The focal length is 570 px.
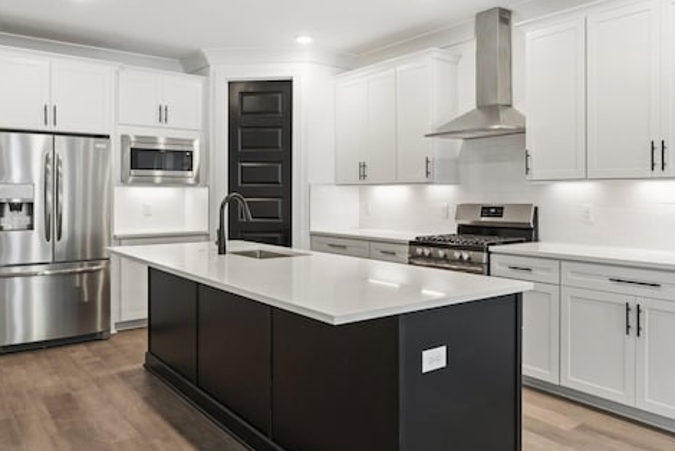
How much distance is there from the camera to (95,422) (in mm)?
3283

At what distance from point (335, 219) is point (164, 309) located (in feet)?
7.52

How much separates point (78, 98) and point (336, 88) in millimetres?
2351

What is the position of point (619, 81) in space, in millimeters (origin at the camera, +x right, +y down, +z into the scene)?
(1692, -865, 3346)

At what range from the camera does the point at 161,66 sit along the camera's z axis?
6.03 m

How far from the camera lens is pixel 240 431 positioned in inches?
118

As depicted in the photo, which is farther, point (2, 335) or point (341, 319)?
point (2, 335)

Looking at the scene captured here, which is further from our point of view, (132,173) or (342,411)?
(132,173)

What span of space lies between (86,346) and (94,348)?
0.32 feet

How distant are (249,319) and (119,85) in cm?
327

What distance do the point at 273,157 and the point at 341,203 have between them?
2.77 ft

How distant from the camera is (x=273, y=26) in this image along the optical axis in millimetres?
4864

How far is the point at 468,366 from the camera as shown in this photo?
7.41 ft

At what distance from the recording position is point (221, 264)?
3.12 meters

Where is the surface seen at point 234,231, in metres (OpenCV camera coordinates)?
(-1.01, 0.06, 5.76)

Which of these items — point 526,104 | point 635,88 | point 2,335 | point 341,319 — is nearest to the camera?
point 341,319

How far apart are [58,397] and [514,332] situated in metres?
2.86

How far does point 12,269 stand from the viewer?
4693mm

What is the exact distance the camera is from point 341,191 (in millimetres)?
5973

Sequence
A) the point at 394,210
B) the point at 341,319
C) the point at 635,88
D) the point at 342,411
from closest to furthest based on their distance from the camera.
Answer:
the point at 341,319
the point at 342,411
the point at 635,88
the point at 394,210

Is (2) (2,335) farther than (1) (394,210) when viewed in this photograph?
No

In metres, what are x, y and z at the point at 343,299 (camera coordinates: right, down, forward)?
(0.02, 0.26, 2.06)

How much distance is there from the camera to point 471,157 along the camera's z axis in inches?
186
